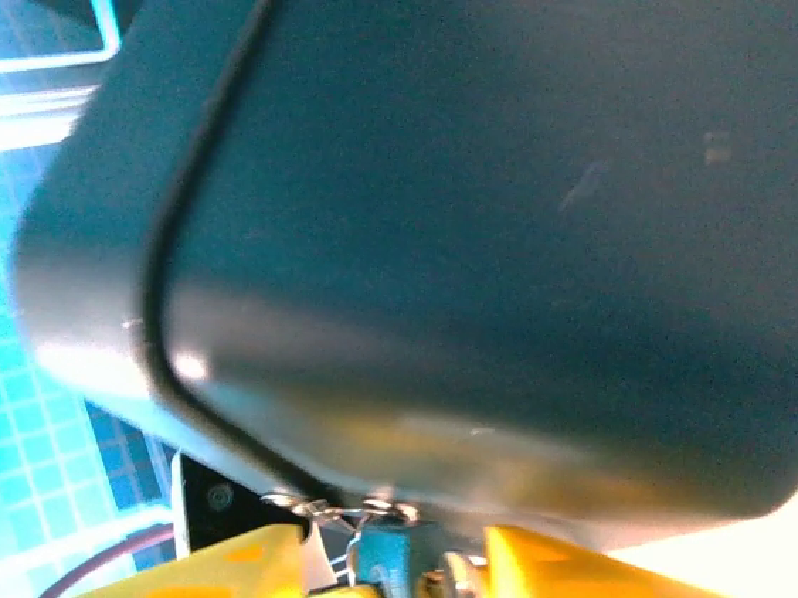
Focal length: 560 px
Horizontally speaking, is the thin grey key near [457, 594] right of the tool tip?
Yep.
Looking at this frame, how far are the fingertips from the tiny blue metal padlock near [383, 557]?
13 millimetres.
